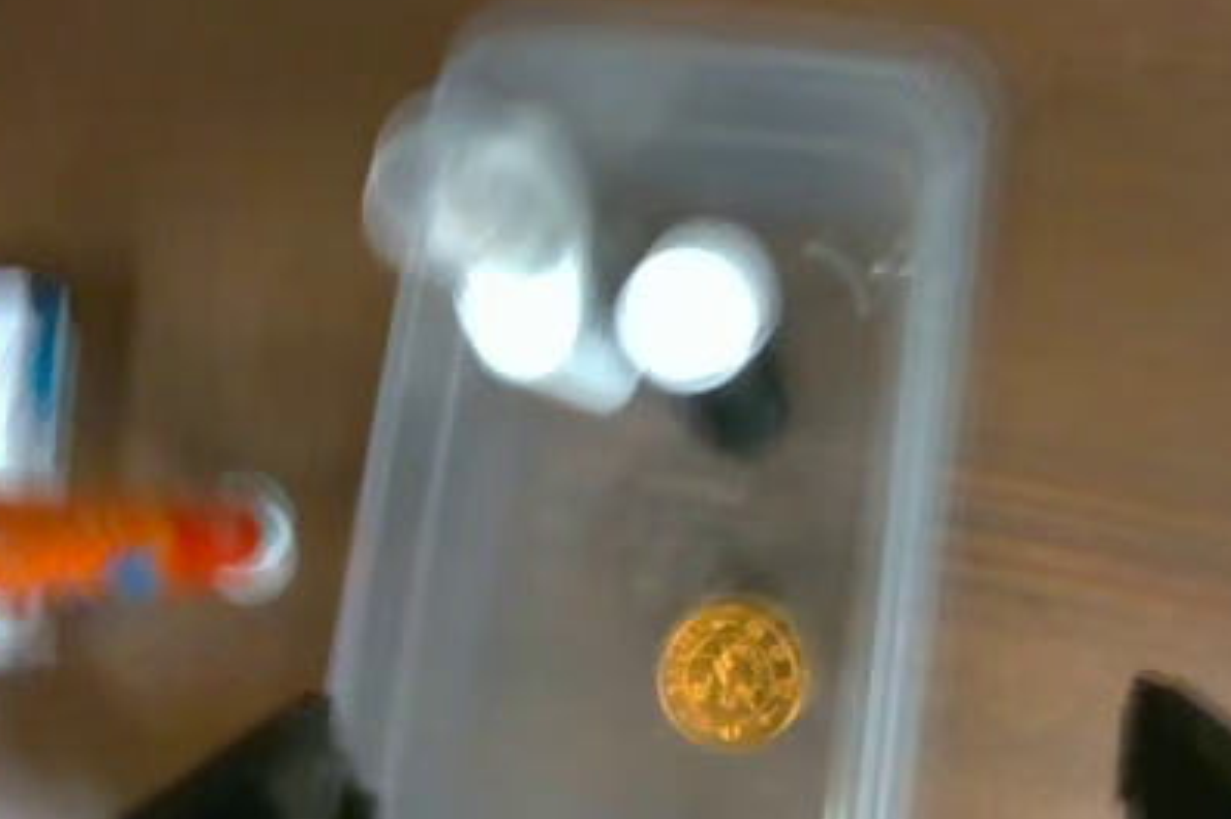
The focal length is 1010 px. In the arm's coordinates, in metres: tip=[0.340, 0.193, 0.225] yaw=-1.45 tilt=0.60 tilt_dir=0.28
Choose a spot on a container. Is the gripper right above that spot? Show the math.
Container: pixel (559, 522)
Spot straight below the gripper: (767, 618)
Offset right in the picture ≈ -0.071 m
Offset up in the picture ≈ 0.027 m
Picture right, in the arm's axes = (cos(yaw), sin(yaw)) = (cos(-1.45), sin(-1.45)) = (0.121, -0.993)
Picture up, in the arm's axes = (-sin(yaw), cos(yaw)) = (0.993, 0.121)
Move = offset right × picture right + offset up × picture up = -0.071 × (0.121, -0.993) + 0.027 × (0.993, 0.121) = (0.018, 0.074) m
New position = tip + move = (0.340, 0.193) + (0.018, 0.074) = (0.358, 0.267) m
Length of the move = √(0.018² + 0.074²) = 0.076 m
Lined up (within 0.02 m)? 0.076 ≥ 0.02, so no
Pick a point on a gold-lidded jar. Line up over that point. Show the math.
Gold-lidded jar: pixel (733, 653)
Spot straight below the gripper: (767, 618)
Offset right in the picture ≈ -0.010 m
Offset up in the picture ≈ -0.009 m
Picture right, in the arm's axes = (cos(yaw), sin(yaw)) = (cos(-1.45), sin(-1.45)) = (0.121, -0.993)
Picture up, in the arm's axes = (-sin(yaw), cos(yaw)) = (0.993, 0.121)
Move = offset right × picture right + offset up × picture up = -0.010 × (0.121, -0.993) + (-0.009) × (0.993, 0.121) = (-0.010, 0.009) m
New position = tip + move = (0.340, 0.193) + (-0.010, 0.009) = (0.330, 0.202) m
Length of the move = √((-0.010)² + 0.009²) = 0.013 m
Already lined up (within 0.02 m)? 0.013 < 0.02, so yes
